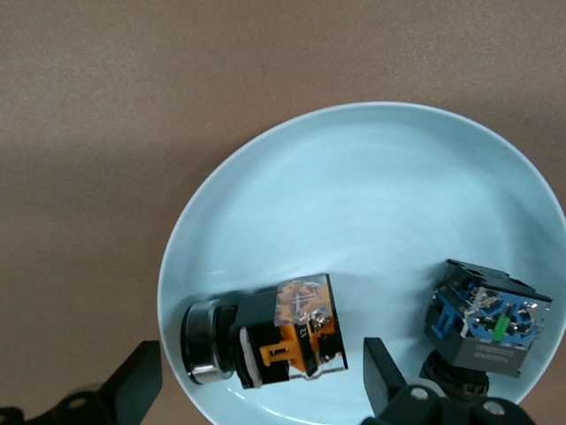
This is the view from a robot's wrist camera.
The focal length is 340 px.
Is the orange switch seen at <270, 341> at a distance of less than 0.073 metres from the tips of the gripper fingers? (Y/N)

Y.

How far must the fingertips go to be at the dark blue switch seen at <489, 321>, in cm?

10.0 centimetres.

